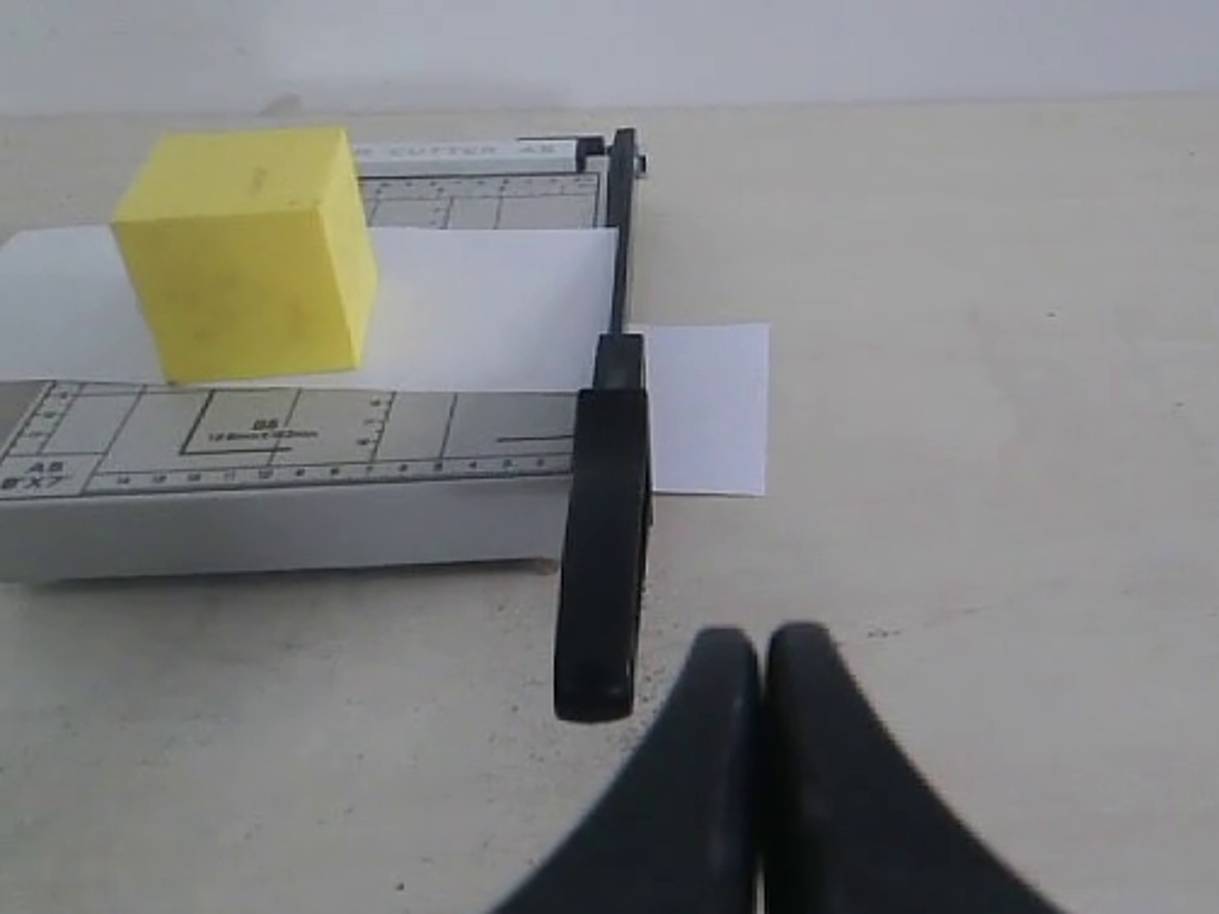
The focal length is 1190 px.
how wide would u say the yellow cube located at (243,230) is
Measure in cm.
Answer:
7.6 cm
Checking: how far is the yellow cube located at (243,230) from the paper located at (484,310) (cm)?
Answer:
8.9 cm
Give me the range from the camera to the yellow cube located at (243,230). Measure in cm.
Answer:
36.2 cm
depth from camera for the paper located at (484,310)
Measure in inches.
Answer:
16.8 in
